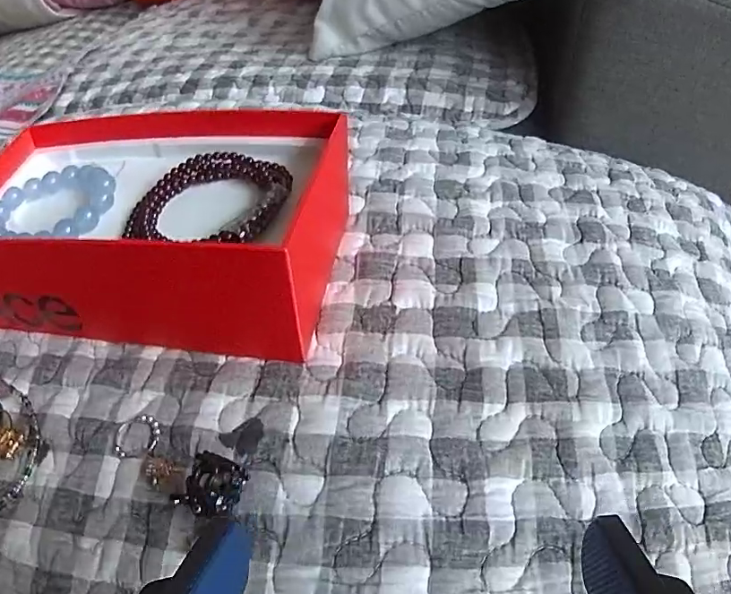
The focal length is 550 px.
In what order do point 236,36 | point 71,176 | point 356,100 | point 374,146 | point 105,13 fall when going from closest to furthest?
point 71,176 < point 374,146 < point 356,100 < point 236,36 < point 105,13

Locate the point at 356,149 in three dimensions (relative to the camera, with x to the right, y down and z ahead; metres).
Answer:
(-0.007, -0.088, 0.319)

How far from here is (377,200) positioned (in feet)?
0.923

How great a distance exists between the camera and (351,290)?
237mm

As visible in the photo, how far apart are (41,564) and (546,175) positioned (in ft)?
1.007

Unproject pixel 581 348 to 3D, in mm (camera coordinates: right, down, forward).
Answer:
(89, 20, 214)

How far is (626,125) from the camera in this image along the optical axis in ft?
1.140

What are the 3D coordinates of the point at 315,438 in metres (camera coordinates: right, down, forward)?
(-0.018, 0.049, 0.187)

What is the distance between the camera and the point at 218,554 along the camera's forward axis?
96mm

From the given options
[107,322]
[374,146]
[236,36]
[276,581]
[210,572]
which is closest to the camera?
[210,572]

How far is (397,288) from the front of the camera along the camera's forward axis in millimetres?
239

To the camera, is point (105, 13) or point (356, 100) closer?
point (356, 100)

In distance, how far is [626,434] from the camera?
186 millimetres

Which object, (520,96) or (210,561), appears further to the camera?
(520,96)

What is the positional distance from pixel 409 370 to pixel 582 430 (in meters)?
0.069

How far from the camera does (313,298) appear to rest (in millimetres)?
213

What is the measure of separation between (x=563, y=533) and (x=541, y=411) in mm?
49

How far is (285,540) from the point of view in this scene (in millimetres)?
161

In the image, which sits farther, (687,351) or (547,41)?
(547,41)

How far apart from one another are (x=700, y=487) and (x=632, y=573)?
0.122m

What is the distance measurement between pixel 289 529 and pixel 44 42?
843 millimetres

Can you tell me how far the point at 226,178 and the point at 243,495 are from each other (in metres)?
0.137

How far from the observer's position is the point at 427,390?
20.0 centimetres
